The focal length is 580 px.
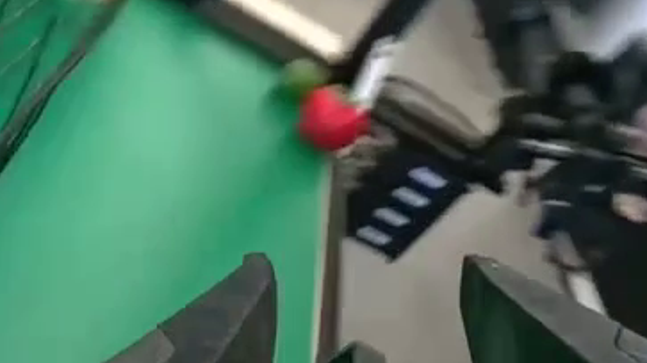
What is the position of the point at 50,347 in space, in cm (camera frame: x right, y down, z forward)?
(-15.9, 9.7, 33.3)

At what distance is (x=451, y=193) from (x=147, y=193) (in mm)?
521

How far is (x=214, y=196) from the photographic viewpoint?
500 millimetres

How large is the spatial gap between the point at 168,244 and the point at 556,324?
0.388 meters

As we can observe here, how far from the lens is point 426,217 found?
87.7cm

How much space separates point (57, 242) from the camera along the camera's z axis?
0.380 metres

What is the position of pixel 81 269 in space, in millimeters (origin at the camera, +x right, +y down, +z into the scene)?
(-159, 58, 377)

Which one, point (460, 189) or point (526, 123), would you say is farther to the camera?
point (460, 189)

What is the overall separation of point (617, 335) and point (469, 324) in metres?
0.032

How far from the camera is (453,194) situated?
85.9 cm

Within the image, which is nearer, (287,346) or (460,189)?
(287,346)

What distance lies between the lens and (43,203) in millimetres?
394

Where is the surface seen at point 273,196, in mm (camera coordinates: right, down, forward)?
(-47, 14, 546)

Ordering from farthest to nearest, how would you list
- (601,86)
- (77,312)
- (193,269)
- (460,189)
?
(460,189)
(601,86)
(193,269)
(77,312)

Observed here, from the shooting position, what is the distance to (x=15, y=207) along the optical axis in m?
0.380

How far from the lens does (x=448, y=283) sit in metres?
2.370

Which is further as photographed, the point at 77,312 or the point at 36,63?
the point at 36,63

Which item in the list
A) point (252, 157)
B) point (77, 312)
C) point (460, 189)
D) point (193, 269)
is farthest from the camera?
point (460, 189)

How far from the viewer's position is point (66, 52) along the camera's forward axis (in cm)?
51.1

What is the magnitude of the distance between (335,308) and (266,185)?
0.446 feet

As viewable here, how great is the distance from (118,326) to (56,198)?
4.15 inches

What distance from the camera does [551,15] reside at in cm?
79.2

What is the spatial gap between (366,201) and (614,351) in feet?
2.584
